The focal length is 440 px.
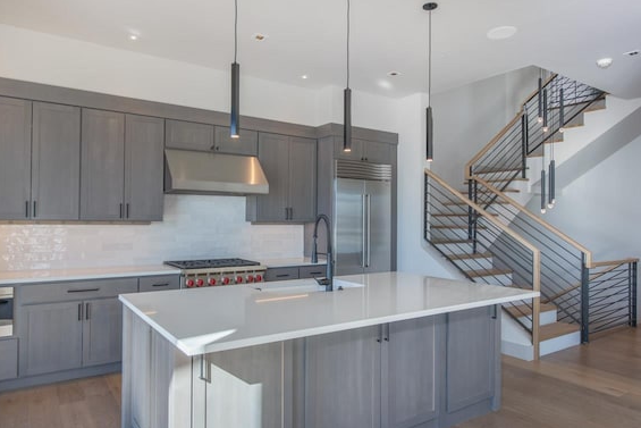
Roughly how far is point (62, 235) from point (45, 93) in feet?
4.37

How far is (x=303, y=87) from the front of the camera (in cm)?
566

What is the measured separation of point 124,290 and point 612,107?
6.62 m

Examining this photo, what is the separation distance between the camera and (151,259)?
4665 mm

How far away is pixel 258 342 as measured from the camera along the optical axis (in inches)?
71.8

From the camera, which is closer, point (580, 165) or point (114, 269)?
point (114, 269)

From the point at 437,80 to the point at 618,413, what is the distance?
3.76 metres

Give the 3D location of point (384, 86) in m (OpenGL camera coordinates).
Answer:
(0.80, 1.60, -5.59)

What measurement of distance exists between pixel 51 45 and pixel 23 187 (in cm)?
136

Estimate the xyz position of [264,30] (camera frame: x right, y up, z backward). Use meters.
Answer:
(-0.50, 1.63, -3.90)

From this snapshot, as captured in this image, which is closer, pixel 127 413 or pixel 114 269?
pixel 127 413

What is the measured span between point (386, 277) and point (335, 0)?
2.20m

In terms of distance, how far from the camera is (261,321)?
2062 mm

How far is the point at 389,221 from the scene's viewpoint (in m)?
5.85

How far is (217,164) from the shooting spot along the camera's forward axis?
471 cm

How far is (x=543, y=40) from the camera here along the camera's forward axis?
412 cm

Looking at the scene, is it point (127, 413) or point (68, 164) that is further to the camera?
point (68, 164)

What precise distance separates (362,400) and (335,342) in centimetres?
41

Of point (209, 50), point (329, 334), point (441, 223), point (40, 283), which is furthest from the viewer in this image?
point (441, 223)

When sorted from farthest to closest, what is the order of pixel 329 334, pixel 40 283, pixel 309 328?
pixel 40 283 → pixel 329 334 → pixel 309 328

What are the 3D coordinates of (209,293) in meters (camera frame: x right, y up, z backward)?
(-0.71, -0.50, -2.75)

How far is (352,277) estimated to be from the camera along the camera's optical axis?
3560 mm

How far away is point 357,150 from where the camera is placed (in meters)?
5.62
